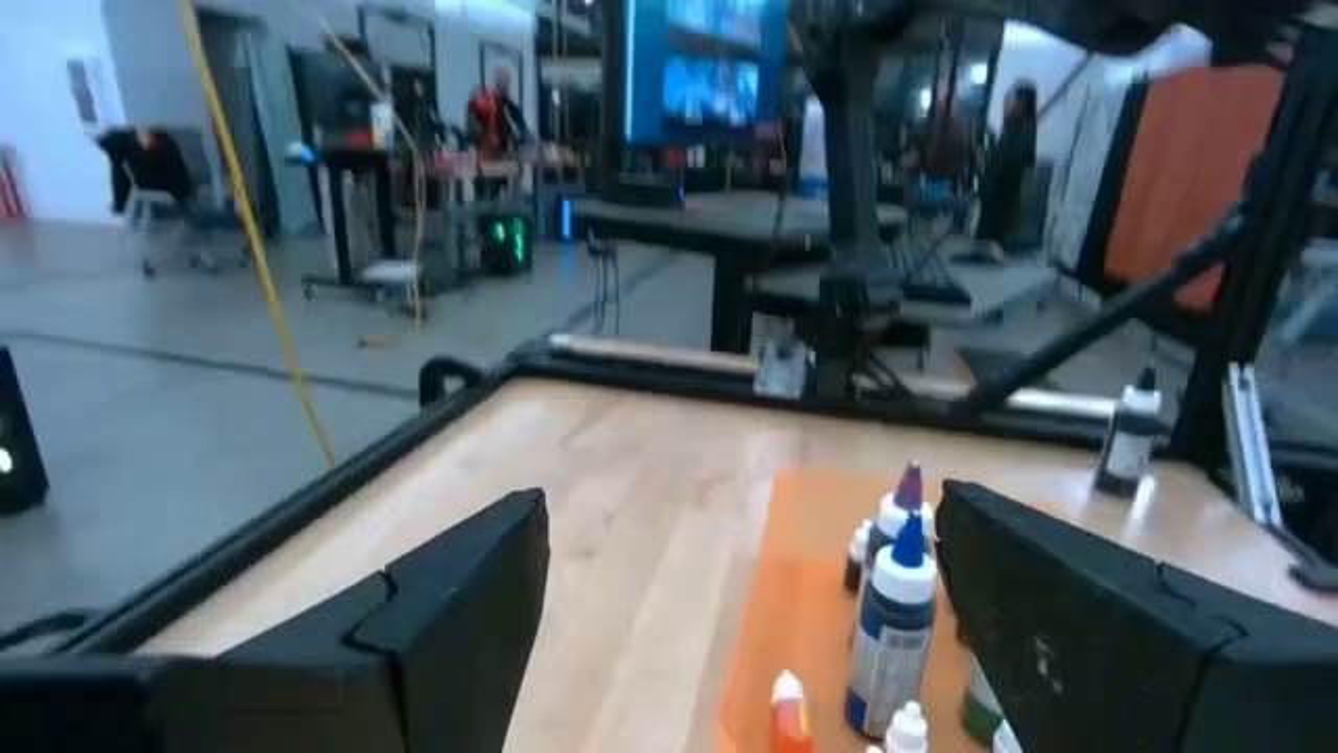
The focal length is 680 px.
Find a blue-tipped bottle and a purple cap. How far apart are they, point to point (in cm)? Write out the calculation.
Blue-tipped bottle: pixel (893, 628), depth ≈ 31.0 cm
Purple cap: pixel (912, 490), depth ≈ 35.4 cm
Difference in the image plane ≈ 6.2 cm
Depth difference = 35.4 − 31.0 = 4.4 cm
Total distance = √(difference in the image plane² + depth difference²) = √(6.2² + 4.4²) = 7.6 cm
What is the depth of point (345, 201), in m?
3.90
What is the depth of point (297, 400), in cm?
260.6
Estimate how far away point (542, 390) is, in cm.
76.1
